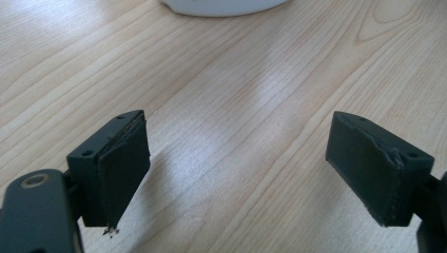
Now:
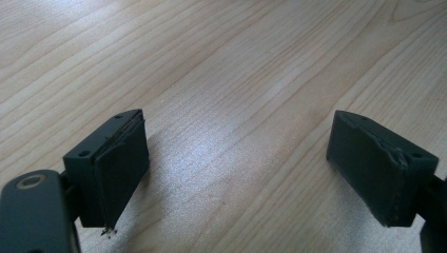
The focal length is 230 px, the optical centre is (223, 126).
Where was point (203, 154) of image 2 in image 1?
[186, 176]
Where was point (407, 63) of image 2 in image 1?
[370, 82]
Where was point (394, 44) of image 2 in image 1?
[359, 64]
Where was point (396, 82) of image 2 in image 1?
[361, 100]
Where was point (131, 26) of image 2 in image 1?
[114, 54]
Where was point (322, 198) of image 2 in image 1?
[294, 213]
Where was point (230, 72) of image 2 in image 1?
[209, 96]
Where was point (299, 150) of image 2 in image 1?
[274, 168]
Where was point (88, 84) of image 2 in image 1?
[74, 113]
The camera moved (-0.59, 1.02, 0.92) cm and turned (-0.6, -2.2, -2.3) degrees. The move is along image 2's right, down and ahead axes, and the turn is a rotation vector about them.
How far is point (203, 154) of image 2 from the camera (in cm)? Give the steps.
Same point in image 1: (186, 176)
Lens distortion: small
With the camera's turn undone = (186, 176) rotated by (0.6, 2.2, 2.3) degrees = (193, 172)
Disparity in y = 172 − 154 = 18 px
Pixels from centre = 172 − 126 = 46 px
Depth = (focal length × move down − pixels from centre × move ahead) ÷ disparity = (230 × 1.02 − 46 × 0.92) ÷ 18 = (234.6 − 42.32) ÷ 18 = 192.28 ÷ 18 = 10.7 cm
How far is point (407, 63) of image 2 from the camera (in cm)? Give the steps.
Same point in image 1: (370, 82)
Lens distortion: small
With the camera's turn undone = (370, 82) rotated by (0.6, 2.2, 2.3) degrees = (385, 85)
Disparity in x = 385 − 407 = -22 px
Pixels from centre = 385 − 223 = 162 px
Depth = (focal length × move right − pixels from centre × move ahead) ÷ disparity = (230 × (-0.59) − 162 × 0.92) ÷ (-22) = (-135.7 − 149.04) ÷ (-22) = -284.74 ÷ (-22) = 12.9 cm
